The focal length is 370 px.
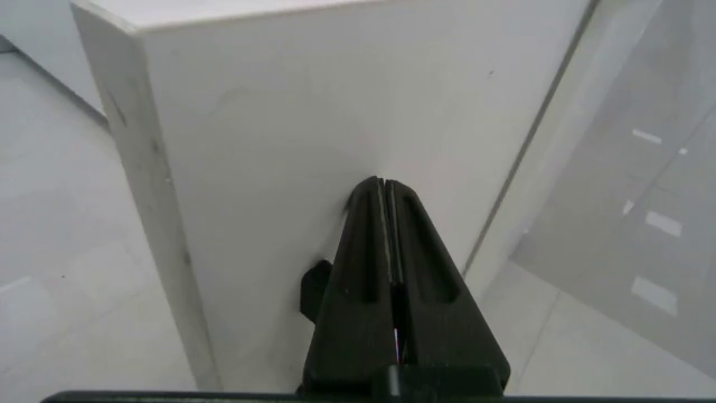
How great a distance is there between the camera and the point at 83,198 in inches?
43.70

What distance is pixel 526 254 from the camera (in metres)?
0.951

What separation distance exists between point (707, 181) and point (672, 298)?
0.271 metres

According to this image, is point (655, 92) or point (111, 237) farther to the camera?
point (111, 237)

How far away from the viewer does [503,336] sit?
86.6 centimetres

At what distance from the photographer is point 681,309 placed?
0.773 m

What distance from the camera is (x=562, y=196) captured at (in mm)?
824

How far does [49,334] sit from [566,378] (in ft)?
3.722

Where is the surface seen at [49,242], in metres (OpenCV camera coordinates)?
(-0.831, 0.114, 0.958)

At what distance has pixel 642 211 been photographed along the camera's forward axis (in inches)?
29.33

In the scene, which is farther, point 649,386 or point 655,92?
point 649,386

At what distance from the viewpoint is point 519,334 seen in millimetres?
881

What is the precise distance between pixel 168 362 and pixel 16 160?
102.9cm

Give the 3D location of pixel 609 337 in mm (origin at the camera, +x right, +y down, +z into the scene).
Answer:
(634, 347, 898)

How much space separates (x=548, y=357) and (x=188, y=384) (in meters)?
0.792

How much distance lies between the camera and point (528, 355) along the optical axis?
0.838 metres

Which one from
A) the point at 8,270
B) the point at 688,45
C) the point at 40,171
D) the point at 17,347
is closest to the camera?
the point at 688,45
